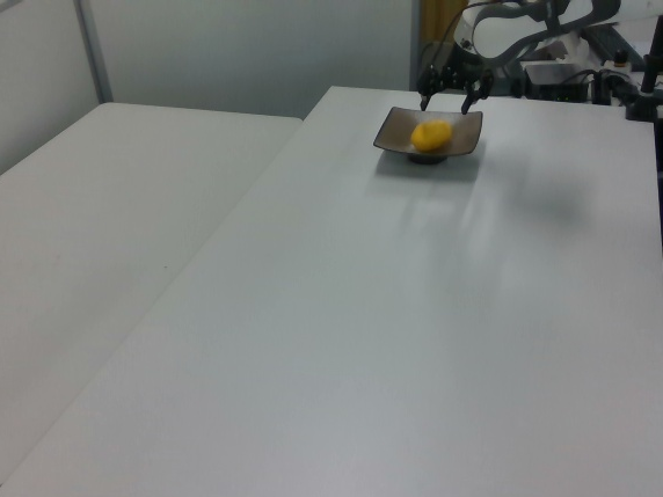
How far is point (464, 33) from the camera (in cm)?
133.0
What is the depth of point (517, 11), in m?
1.157
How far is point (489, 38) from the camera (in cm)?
118.9
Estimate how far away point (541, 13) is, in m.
1.121
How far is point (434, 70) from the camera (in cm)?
140.8
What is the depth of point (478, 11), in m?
1.288
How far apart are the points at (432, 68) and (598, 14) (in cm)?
38.8
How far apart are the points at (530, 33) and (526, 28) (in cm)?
0.9
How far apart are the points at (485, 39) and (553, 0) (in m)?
0.127
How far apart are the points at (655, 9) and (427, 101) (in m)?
0.497
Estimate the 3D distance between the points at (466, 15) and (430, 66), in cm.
12.8
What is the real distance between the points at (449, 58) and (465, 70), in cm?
4.3
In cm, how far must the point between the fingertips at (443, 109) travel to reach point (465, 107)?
4.7
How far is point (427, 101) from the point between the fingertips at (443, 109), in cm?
5.5
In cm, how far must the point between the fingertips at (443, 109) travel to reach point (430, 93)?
7.0
